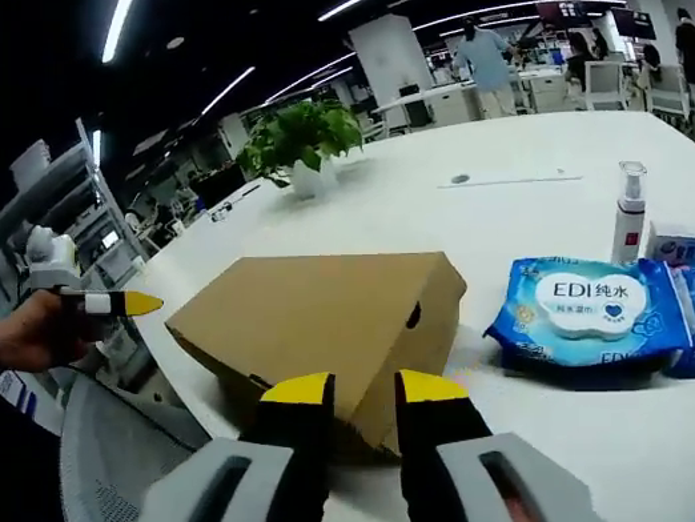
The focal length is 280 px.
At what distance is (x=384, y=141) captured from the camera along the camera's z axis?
1.121 meters

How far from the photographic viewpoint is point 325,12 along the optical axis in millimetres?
3067

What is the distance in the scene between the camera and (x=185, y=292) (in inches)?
26.22

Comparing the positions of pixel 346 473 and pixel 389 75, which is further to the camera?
pixel 389 75

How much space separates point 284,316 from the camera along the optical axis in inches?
8.59

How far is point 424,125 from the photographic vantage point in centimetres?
400.7

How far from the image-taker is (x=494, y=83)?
6.376ft

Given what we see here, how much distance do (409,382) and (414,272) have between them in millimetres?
115

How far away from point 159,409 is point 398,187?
62.9cm

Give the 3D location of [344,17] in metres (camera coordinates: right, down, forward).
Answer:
(-0.140, -4.409, 3.699)

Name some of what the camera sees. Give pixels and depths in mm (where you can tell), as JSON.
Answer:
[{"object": "small carton", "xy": [689, 245]}, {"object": "pump bottle", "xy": [629, 215]}, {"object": "blue-and-white wet wipes pack", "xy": [595, 309], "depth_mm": 158}]

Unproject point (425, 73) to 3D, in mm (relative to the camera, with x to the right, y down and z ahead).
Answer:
(1489, -3682, 4492)

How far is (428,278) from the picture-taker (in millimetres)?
189

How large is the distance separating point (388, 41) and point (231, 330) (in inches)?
233.07

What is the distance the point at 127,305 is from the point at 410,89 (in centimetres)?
543.9

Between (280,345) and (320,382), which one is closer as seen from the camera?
(320,382)

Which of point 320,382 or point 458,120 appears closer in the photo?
point 320,382

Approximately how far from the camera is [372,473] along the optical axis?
0.176m
